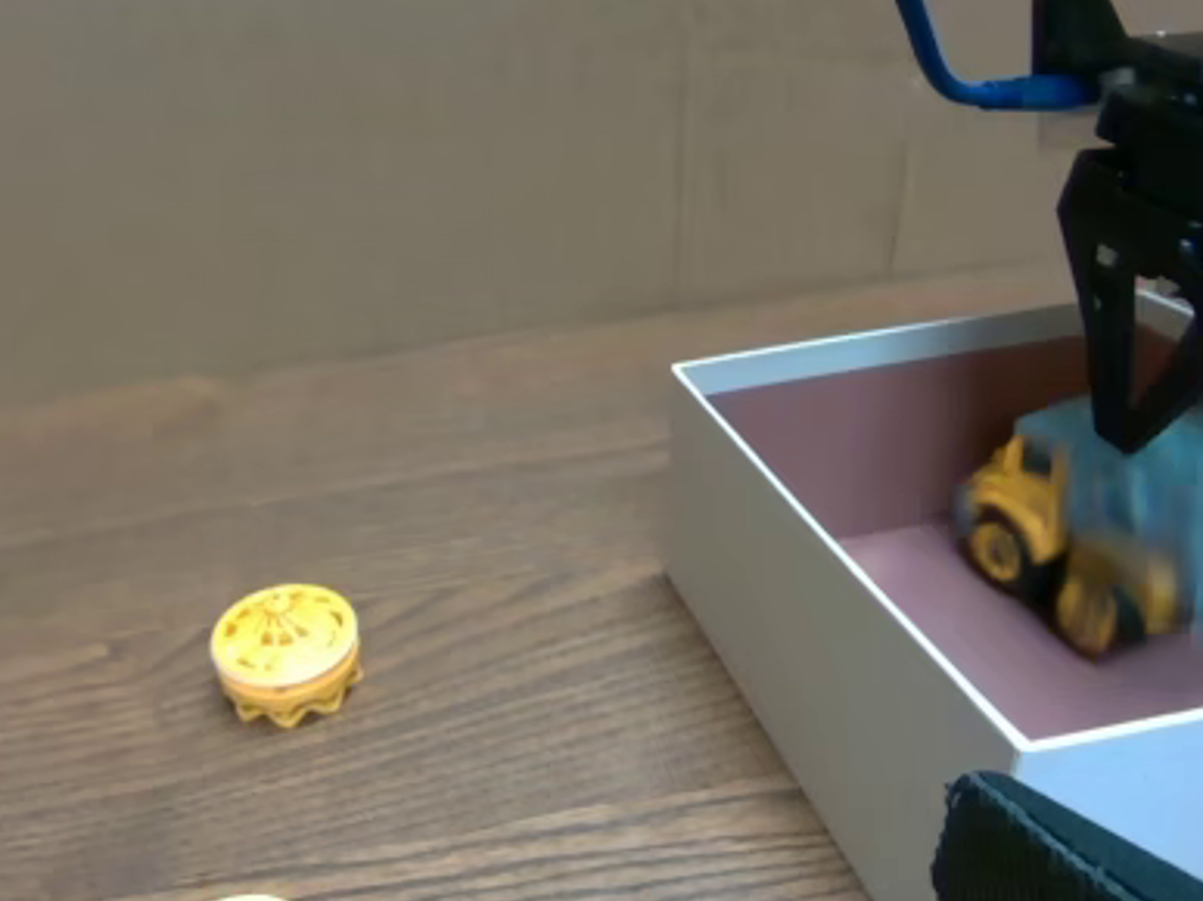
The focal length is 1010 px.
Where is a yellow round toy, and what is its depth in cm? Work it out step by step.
Position in the image: (287, 635)
Opposite edges: (212, 655), (359, 655)
Apparent span = 359 − 212 = 147 px
True span ≈ 4.9 cm
Depth = focal length × true span ÷ apparent span = 1010 × 4.9 ÷ 147 = 33.7 cm
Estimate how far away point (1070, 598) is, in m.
0.335
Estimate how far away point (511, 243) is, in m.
0.593
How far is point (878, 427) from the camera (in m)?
0.383
